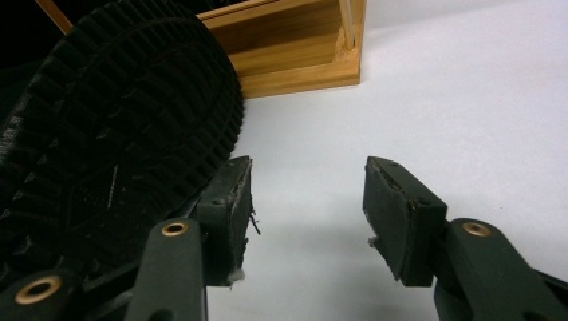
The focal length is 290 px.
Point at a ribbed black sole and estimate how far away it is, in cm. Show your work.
Pixel: (121, 126)
Opposite edges: (27, 89), (167, 215)
Apparent size = √((167 − 27)² + (215 − 89)²) = 188 px
Real size ≈ 8.2 cm
Distance from the camera = focal length × real size ÷ apparent size = 290 × 8.2 ÷ 188 = 12.6 cm
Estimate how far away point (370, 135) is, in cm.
17.4
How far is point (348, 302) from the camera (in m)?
0.117
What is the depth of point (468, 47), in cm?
20.2
